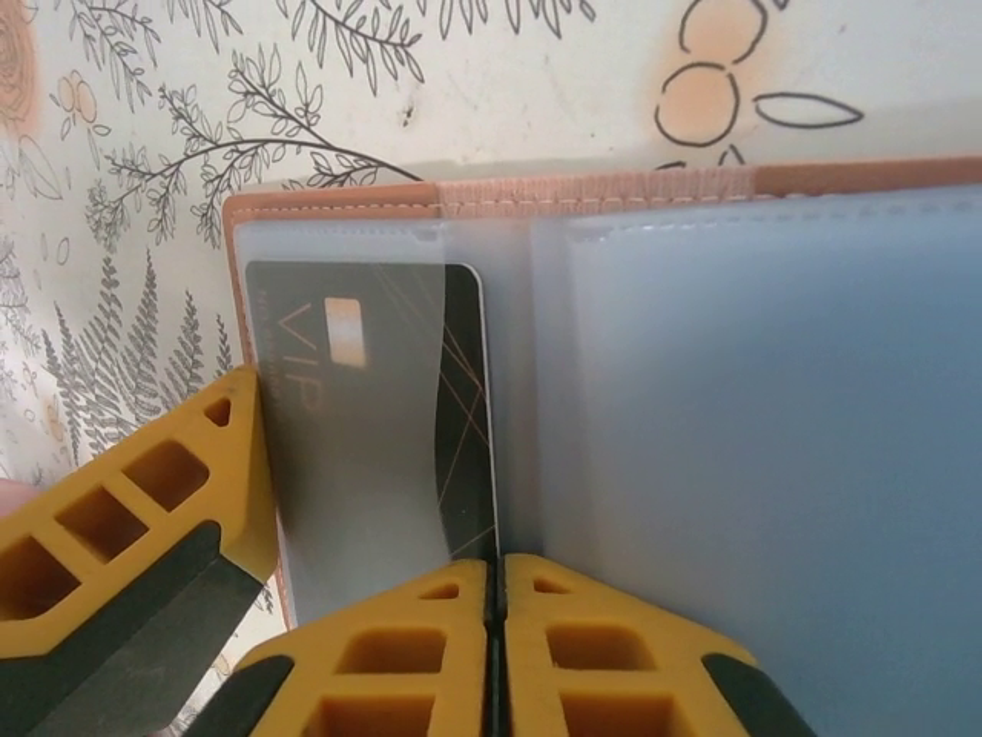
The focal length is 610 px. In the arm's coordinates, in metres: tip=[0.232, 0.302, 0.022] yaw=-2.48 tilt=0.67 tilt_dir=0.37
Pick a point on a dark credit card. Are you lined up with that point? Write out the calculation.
Dark credit card: at (461, 415)
Going straight down, the gripper lands at: (515, 572)
Offset right in the image ≈ -0.008 m
Offset up in the image ≈ 0.025 m
Image right, in the arm's axes = (cos(yaw), sin(yaw)) = (cos(-2.48), sin(-2.48)) = (-0.789, -0.614)
Image up, in the arm's axes = (-sin(yaw), cos(yaw)) = (0.614, -0.789)
Move = offset right × image right + offset up × image up = -0.008 × (-0.789, -0.614) + 0.025 × (0.614, -0.789) = (0.022, -0.015) m
New position = tip + move = (0.232, 0.302) + (0.022, -0.015) = (0.254, 0.287) m
Length of the move = √(0.022² + (-0.015)²) = 0.027 m
Lined up (within 0.02 m)? 0.027 ≥ 0.02, so no
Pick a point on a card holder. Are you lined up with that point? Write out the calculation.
Card holder: at (737, 399)
Going straight down, the gripper lands at: (515, 572)
Offset right in the image ≈ 0.031 m
Offset up in the image ≈ 0.035 m
Image right, in the arm's axes = (cos(yaw), sin(yaw)) = (cos(-2.48), sin(-2.48)) = (-0.789, -0.614)
Image up, in the arm's axes = (-sin(yaw), cos(yaw)) = (0.614, -0.789)
Move = offset right × image right + offset up × image up = 0.031 × (-0.789, -0.614) + 0.035 × (0.614, -0.789) = (-0.003, -0.047) m
New position = tip + move = (0.232, 0.302) + (-0.003, -0.047) = (0.229, 0.255) m
Length of the move = √((-0.003)² + (-0.047)²) = 0.047 m
Lined up (within 0.02 m)? 0.047 ≥ 0.02, so no
